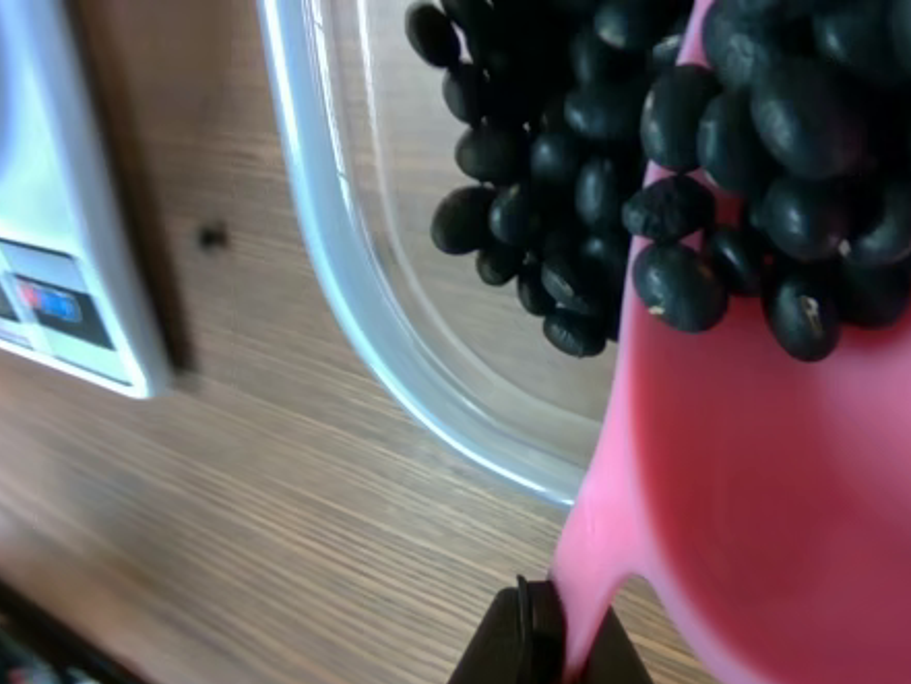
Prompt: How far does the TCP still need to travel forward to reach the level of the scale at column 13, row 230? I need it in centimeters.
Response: 17.4 cm

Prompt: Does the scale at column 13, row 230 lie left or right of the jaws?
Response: left

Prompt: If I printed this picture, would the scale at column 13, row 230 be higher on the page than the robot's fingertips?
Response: yes

